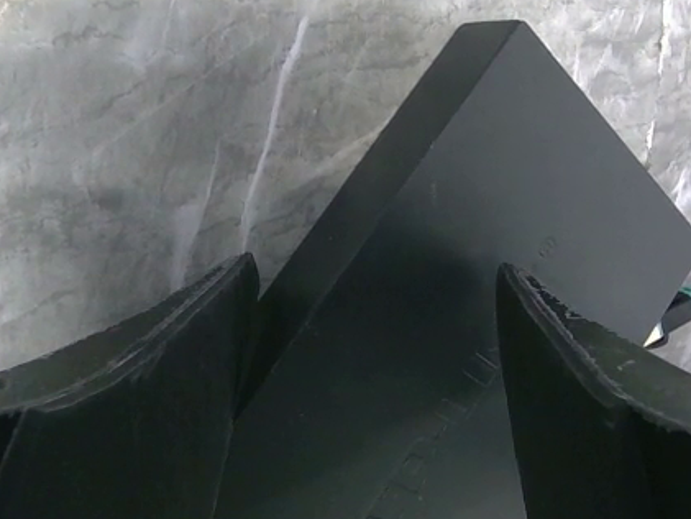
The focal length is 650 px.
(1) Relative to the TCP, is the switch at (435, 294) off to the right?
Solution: Yes.
